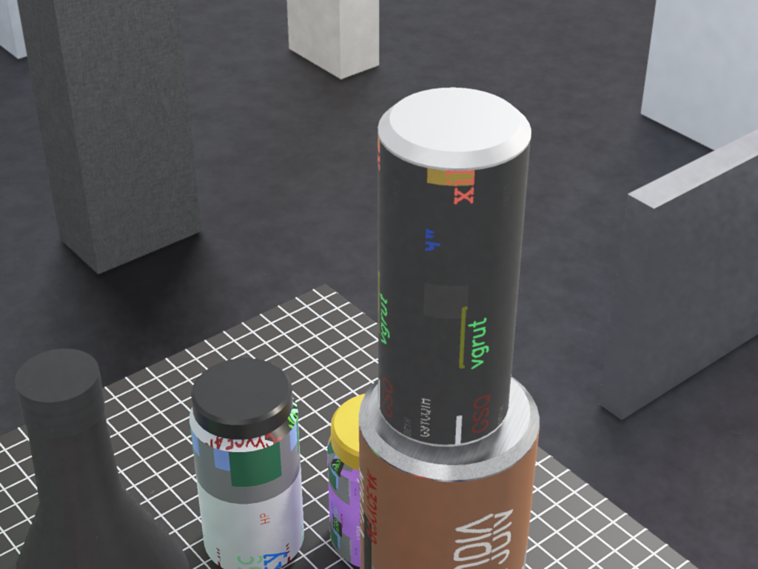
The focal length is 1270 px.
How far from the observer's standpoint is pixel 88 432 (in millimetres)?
465

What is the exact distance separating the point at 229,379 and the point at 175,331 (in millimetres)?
1676

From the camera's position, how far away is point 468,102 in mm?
448

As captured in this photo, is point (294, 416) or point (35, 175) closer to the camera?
point (294, 416)

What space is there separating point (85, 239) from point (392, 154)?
214.7cm

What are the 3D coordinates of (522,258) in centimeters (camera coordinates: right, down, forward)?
(29.1, -5.2, 256.2)

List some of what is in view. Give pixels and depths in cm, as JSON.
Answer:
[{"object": "can", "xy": [447, 493], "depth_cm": 49.5}]

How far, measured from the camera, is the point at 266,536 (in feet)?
2.458

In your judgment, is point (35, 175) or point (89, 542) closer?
point (89, 542)

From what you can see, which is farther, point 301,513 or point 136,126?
point 136,126

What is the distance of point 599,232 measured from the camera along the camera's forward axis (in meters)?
2.640

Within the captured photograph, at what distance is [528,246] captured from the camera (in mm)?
2598

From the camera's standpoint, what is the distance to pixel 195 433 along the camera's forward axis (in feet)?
2.351

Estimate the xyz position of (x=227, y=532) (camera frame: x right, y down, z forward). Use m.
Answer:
(-0.089, 0.146, 0.747)

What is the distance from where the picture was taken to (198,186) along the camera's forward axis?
2.784 m

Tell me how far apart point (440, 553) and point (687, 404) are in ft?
5.810

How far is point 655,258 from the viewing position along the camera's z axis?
1.989 m

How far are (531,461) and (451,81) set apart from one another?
2733mm
